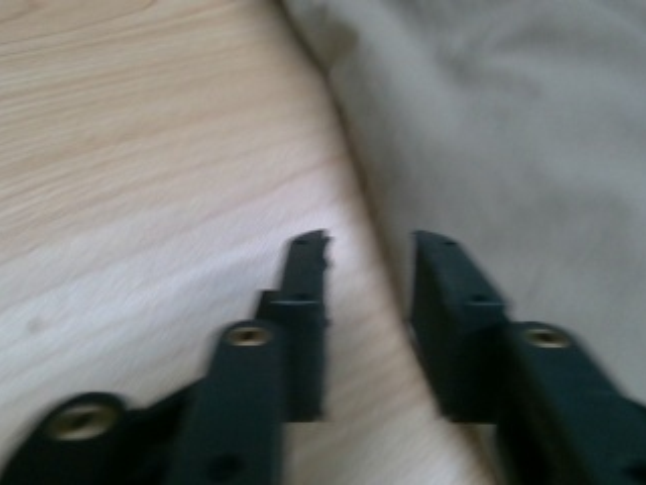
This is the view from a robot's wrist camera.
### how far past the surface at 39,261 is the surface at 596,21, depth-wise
around 10.3 centimetres

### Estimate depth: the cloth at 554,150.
around 17.1 centimetres

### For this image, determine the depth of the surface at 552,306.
around 13.4 centimetres

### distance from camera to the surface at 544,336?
around 7.0 centimetres

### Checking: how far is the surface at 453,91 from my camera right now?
around 17.2 centimetres

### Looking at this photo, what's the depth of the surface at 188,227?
around 12.8 centimetres

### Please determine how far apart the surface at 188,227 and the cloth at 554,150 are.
around 14.1 centimetres

